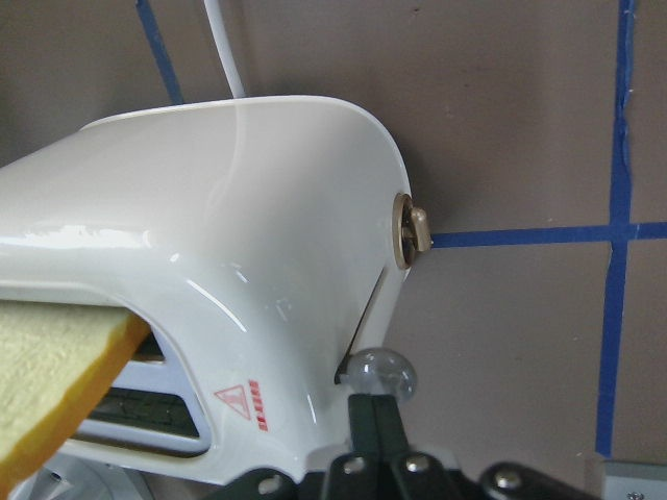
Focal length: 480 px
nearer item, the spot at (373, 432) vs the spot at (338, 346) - the spot at (373, 432)
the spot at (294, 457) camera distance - 17.2 cm
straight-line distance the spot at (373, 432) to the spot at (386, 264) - 10.3 cm
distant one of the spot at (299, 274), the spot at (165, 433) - the spot at (165, 433)
